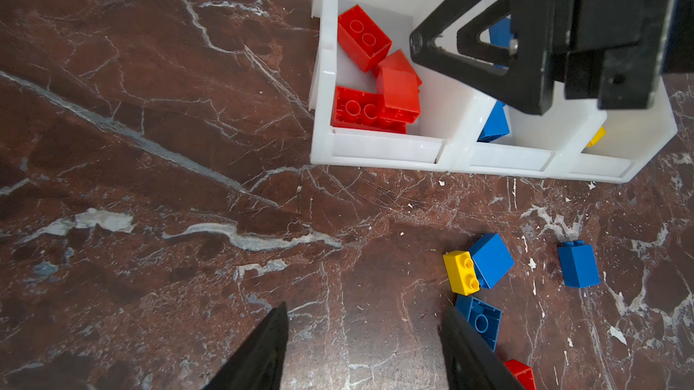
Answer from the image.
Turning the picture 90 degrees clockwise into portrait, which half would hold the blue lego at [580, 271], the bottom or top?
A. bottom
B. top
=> A.
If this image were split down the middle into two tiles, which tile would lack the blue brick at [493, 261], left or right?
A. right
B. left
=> B.
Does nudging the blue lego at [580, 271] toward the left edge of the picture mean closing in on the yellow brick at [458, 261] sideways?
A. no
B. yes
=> B.
